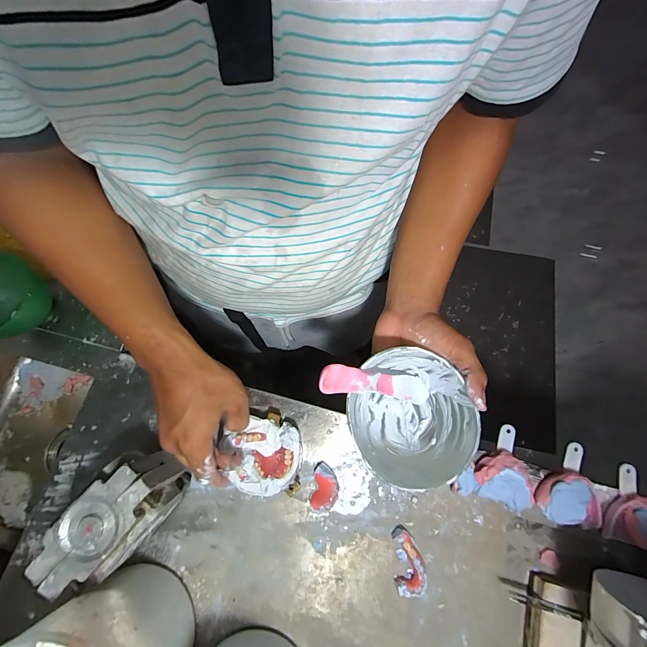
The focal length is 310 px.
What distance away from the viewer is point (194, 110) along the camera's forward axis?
191 mm

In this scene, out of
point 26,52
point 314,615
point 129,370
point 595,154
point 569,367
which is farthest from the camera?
point 595,154

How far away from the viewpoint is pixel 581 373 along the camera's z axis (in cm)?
133.6

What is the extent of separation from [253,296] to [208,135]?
6.11 inches

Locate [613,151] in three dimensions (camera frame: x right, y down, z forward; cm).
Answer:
(150.9, -89.6, 159.7)

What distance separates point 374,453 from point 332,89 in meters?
0.318

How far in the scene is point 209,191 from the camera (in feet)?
0.738

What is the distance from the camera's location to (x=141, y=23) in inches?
5.79

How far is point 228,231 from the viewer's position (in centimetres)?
25.2

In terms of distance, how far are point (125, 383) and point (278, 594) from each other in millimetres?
346

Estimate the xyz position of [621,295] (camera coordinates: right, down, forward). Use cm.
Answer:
(136.7, -13.0, 140.4)

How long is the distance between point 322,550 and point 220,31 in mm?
501

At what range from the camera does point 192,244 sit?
272 mm

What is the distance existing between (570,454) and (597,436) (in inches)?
42.53

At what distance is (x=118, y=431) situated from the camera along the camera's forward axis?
0.430 meters

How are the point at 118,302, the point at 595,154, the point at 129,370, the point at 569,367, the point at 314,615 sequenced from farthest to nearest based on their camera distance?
the point at 595,154 > the point at 569,367 > the point at 129,370 > the point at 314,615 > the point at 118,302

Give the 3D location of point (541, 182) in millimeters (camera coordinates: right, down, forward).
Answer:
(1127, -729, 1582)

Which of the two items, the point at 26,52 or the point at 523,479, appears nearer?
the point at 26,52

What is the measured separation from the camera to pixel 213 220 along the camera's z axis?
0.255m

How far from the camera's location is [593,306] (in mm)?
1430

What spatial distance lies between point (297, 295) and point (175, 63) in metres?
0.209

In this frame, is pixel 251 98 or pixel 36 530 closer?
pixel 251 98

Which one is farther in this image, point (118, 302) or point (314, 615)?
point (314, 615)
